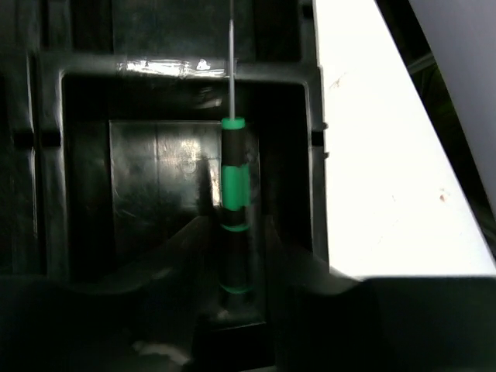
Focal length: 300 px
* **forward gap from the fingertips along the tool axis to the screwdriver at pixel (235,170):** 0.009 m.
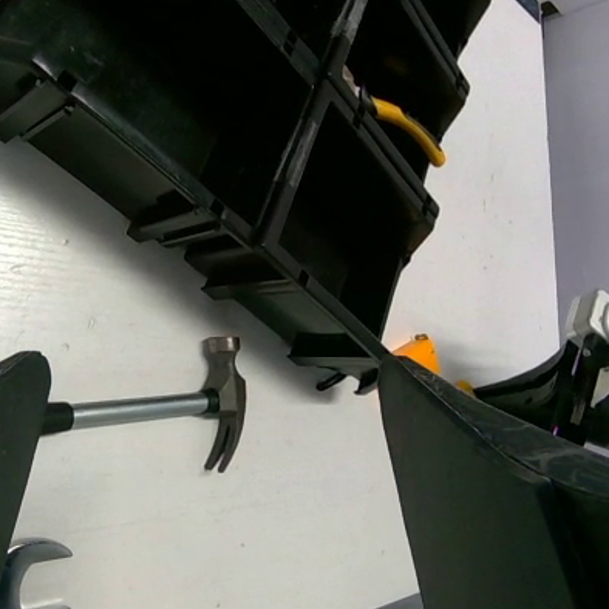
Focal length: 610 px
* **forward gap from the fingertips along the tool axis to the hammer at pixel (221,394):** 0.106 m.
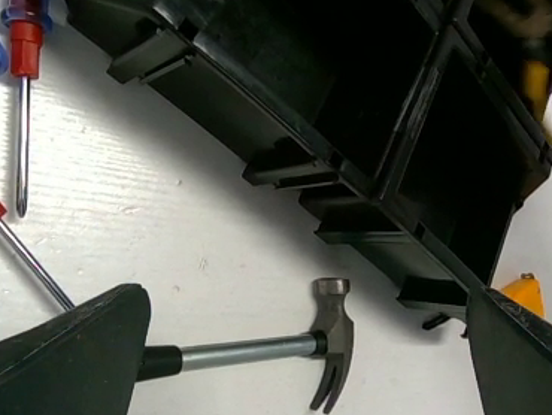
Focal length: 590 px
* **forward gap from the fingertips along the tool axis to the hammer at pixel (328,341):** 0.092 m.
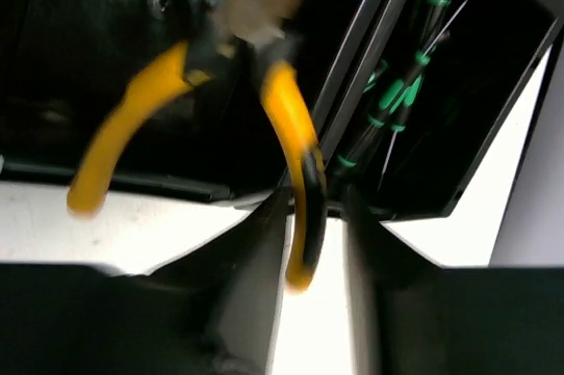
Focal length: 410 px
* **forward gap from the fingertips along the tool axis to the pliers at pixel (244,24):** 0.027 m.
